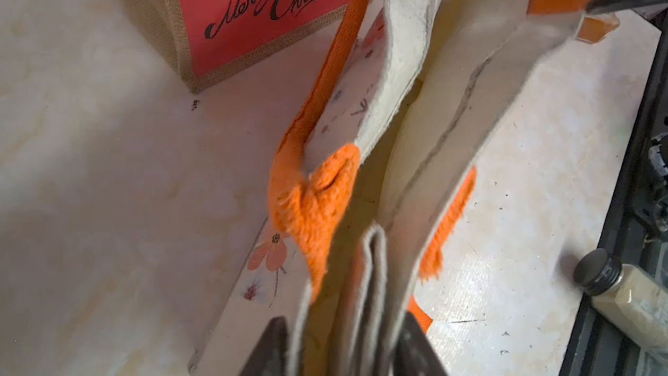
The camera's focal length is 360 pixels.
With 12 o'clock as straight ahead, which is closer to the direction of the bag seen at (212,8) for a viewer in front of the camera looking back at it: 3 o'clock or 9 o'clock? 3 o'clock
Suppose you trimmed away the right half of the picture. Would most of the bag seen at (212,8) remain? Yes
